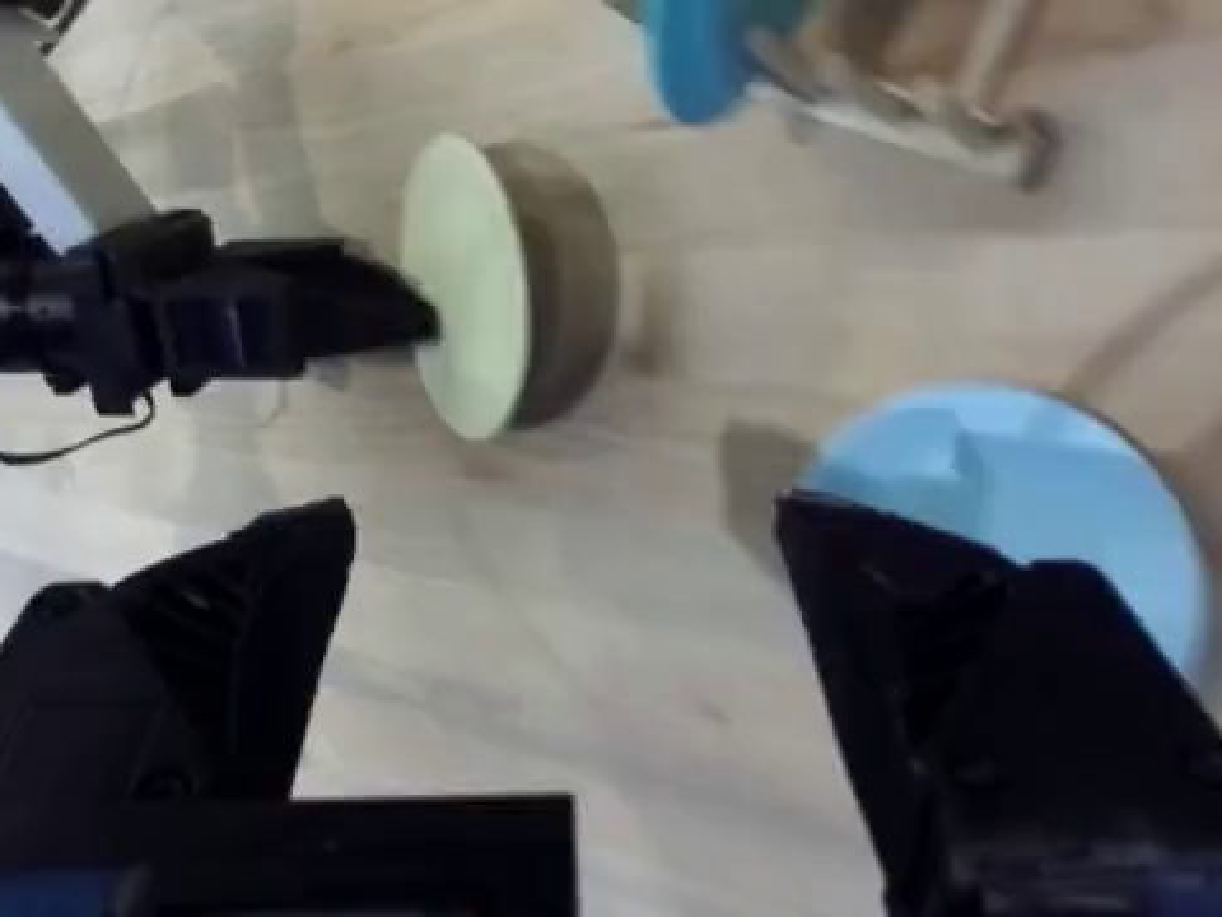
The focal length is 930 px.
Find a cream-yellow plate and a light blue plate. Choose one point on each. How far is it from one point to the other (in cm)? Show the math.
Cream-yellow plate: at (464, 268), depth: about 36.5 cm
Light blue plate: at (981, 459), depth: about 27.7 cm
Difference in the image plane: about 17.8 cm
Depth difference = 36.5 - 27.7 = 8.8 cm
Total distance = sqrt(difference in the image plane^2 + depth difference^2) = sqrt(17.8^2 + 8.8^2) = 19.9 cm
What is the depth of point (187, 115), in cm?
49.3
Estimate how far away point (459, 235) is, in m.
0.363
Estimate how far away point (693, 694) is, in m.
0.345
